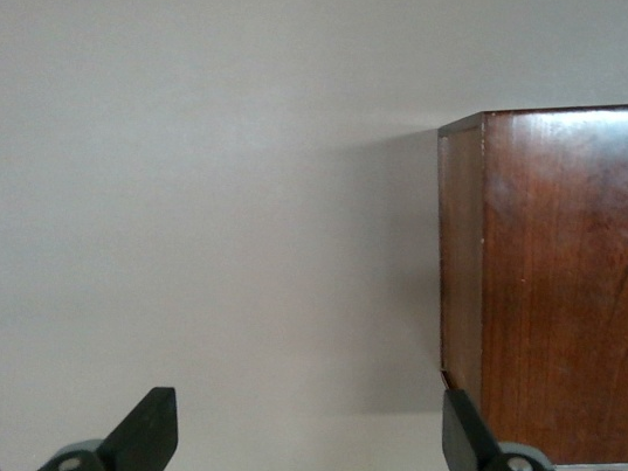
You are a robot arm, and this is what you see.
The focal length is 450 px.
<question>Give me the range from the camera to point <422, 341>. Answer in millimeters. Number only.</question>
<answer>637</answer>
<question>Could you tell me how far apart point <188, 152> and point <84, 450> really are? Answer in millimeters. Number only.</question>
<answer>540</answer>
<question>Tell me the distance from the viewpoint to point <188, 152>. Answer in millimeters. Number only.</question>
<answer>625</answer>
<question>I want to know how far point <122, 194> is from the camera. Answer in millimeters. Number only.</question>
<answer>642</answer>
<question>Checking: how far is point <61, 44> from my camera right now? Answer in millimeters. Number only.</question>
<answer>616</answer>
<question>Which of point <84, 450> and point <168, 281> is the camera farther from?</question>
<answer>point <168, 281></answer>
